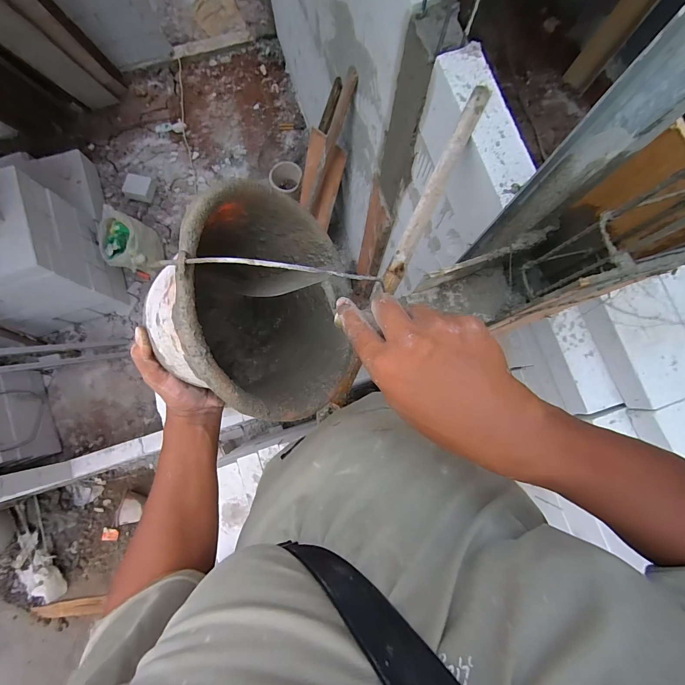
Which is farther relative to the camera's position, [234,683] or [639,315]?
[639,315]

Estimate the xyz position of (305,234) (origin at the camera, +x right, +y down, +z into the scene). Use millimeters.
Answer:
(-46, -135, 426)

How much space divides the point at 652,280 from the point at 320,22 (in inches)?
66.08

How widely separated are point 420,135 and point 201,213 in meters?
0.88

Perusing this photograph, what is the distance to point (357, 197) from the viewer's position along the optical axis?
6.106 ft

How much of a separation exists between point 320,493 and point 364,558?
10.8 cm

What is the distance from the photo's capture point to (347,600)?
20.0 cm

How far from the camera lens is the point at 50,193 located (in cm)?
199.0

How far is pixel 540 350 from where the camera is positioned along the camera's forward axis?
1.16m

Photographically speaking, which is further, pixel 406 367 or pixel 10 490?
pixel 10 490

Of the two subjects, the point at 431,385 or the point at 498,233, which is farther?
the point at 498,233

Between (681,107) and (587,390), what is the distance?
0.92m

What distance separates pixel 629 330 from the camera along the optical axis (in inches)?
39.13

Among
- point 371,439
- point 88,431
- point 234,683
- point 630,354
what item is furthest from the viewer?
point 88,431

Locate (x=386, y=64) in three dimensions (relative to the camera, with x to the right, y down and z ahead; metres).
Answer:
(0.131, -0.826, 1.009)

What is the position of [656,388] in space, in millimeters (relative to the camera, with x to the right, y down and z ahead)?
(903, 132, 980)

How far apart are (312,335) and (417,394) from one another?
245 millimetres

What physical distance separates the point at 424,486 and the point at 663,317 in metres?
1.14

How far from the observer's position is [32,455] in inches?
82.75

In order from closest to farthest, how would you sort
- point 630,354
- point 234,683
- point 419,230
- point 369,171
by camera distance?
1. point 234,683
2. point 419,230
3. point 630,354
4. point 369,171

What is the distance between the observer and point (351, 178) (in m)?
1.84

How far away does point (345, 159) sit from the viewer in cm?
170.1

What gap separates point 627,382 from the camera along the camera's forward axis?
1.02m
